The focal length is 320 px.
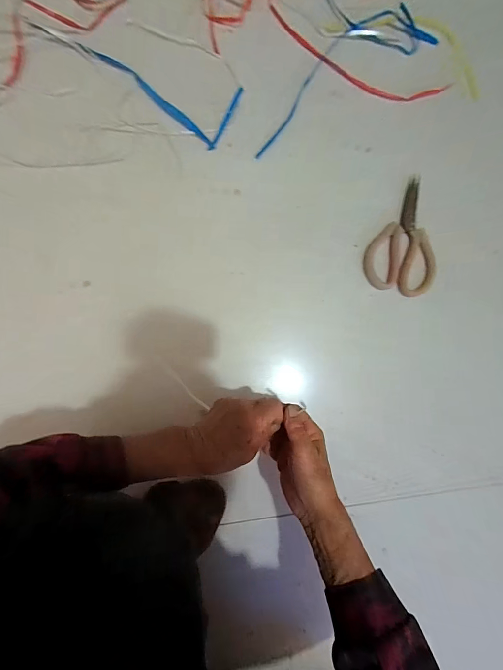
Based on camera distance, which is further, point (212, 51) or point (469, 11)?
point (469, 11)

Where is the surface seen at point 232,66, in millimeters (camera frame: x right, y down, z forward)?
(-33, -456, 540)

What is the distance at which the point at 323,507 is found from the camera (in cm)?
31.3

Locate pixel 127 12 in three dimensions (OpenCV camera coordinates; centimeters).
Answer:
(-20.8, -54.1, 53.2)

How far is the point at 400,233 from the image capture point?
1.649ft

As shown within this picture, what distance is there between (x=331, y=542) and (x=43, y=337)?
1.513ft

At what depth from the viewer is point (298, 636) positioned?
434 mm

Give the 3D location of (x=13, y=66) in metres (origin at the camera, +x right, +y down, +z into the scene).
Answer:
(-0.371, -0.418, 0.495)

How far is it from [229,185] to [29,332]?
37.6 centimetres

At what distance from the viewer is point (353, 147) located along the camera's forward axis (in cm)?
53.6

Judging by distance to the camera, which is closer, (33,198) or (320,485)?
(320,485)

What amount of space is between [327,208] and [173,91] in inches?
12.85

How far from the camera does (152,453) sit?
317mm

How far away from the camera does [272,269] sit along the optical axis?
50.5cm

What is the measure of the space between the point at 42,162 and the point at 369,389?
608mm

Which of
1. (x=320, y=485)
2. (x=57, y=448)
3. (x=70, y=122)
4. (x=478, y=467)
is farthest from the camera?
(x=478, y=467)

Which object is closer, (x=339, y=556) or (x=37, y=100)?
(x=339, y=556)

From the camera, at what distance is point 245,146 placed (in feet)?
1.68

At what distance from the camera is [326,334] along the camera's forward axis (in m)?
0.49

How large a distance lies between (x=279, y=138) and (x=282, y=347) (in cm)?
33.8

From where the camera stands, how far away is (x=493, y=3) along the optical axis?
0.69 meters

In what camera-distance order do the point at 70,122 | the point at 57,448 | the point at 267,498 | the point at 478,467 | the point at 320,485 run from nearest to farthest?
the point at 57,448 < the point at 320,485 < the point at 267,498 < the point at 70,122 < the point at 478,467

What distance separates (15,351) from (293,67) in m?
0.64
